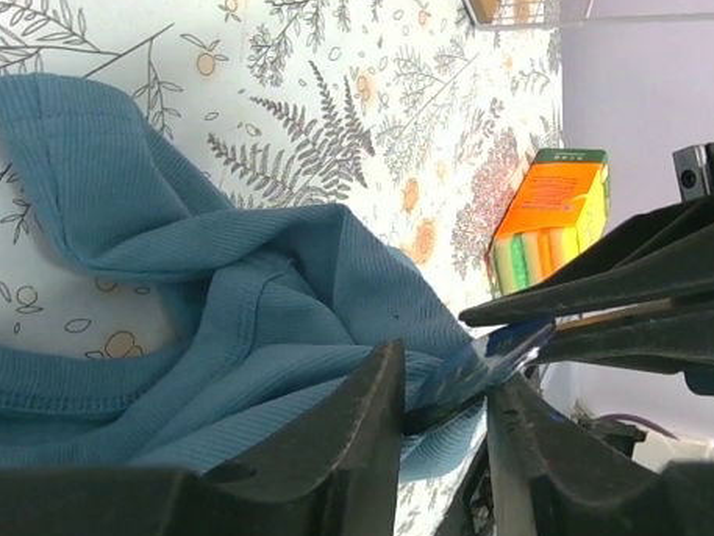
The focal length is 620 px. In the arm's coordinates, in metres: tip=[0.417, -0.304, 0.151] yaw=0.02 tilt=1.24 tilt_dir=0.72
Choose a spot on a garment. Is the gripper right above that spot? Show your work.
Garment: at (280, 297)
Going straight down, the gripper lands at: (444, 362)
Gap right in the picture ≈ 0.033 m, after correcting for the viewing angle (in raw pixels, the point is left of the landing spot)
Gap up in the picture ≈ 0.000 m
Picture right, in the arm's axes = (cos(yaw), sin(yaw)) = (cos(0.02), sin(0.02)) = (1.000, 0.020)
Picture up, in the arm's axes = (-sin(yaw), cos(yaw)) = (-0.020, 1.000)
Move = gap right × picture right + gap up × picture up = 0.033 × (1.000, 0.020) + 0.000 × (-0.020, 1.000) = (0.033, 0.001) m
New position = tip + move = (0.417, -0.304) + (0.033, 0.001) = (0.450, -0.303) m
Distance to move = √(0.033² + 0.001²) = 0.033 m
Lined up (within 0.02 m)? 0.033 ≥ 0.02, so no
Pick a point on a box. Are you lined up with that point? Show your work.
Box: at (558, 211)
Going straight down, the gripper lands at: (444, 362)
Gap right in the picture ≈ 0.398 m
Gap up in the picture ≈ -0.003 m
Picture right, in the arm's axes = (cos(yaw), sin(yaw)) = (cos(0.02), sin(0.02)) = (1.000, 0.020)
Picture up, in the arm's axes = (-sin(yaw), cos(yaw)) = (-0.020, 1.000)
Move = gap right × picture right + gap up × picture up = 0.398 × (1.000, 0.020) + (-0.003) × (-0.020, 1.000) = (0.398, 0.005) m
New position = tip + move = (0.417, -0.304) + (0.398, 0.005) = (0.815, -0.299) m
Distance to move = √(0.398² + 0.005²) = 0.398 m
Lined up (within 0.02 m)? 0.398 ≥ 0.02, so no
